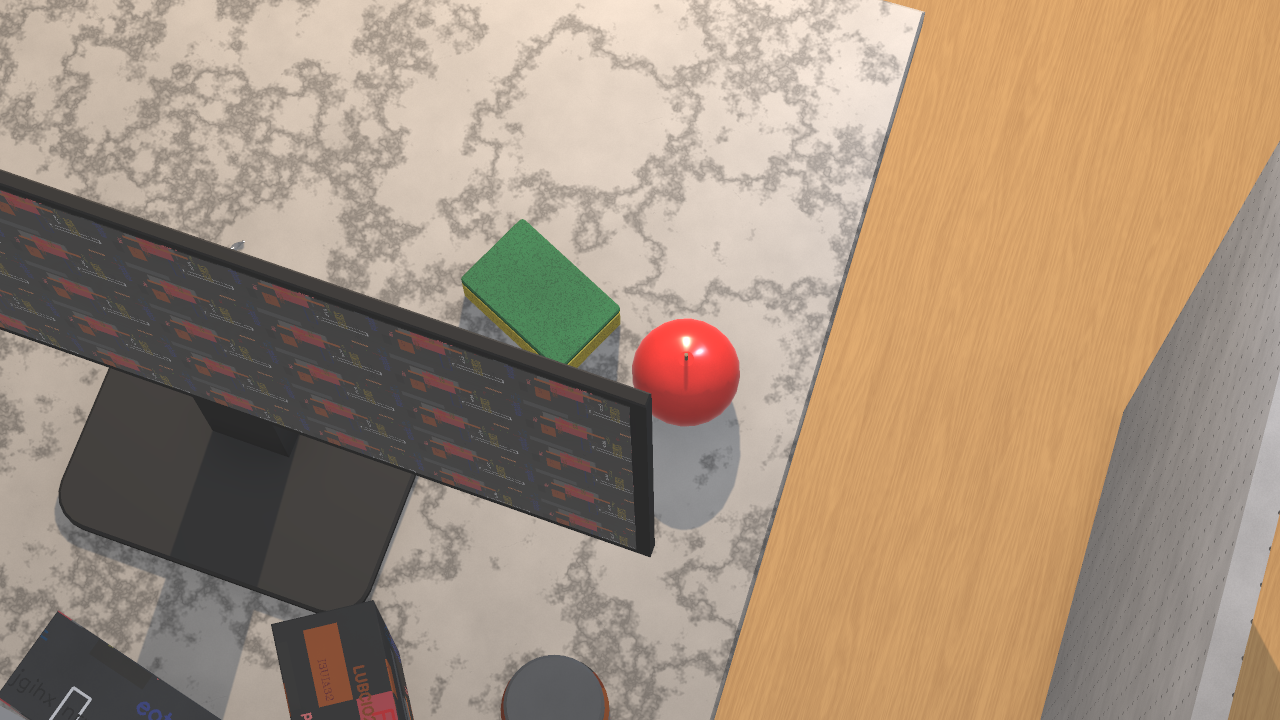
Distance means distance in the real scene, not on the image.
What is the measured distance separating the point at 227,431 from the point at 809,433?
3.216ft

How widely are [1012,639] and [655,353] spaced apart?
3.121ft

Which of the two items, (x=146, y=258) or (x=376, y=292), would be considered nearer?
(x=146, y=258)

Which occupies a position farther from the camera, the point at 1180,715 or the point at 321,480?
the point at 321,480

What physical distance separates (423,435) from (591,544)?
0.915 feet

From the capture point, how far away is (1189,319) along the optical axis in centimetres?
240.7

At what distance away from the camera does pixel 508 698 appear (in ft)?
5.89

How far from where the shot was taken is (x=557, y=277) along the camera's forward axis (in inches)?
77.23

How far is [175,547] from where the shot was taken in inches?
76.38

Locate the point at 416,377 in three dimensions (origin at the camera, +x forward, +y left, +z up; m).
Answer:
(1.568, 0.119, -0.009)

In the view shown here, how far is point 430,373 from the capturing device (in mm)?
1548

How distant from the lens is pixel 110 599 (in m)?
1.94

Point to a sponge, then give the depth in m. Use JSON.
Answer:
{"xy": [540, 297], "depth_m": 1.958}

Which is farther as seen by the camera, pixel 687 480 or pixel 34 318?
pixel 687 480

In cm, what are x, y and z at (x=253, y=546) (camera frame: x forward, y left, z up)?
(194.0, 25.5, -12.3)

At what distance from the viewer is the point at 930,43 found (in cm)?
293.3

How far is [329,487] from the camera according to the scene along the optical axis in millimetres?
1950

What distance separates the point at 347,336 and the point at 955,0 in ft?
5.00
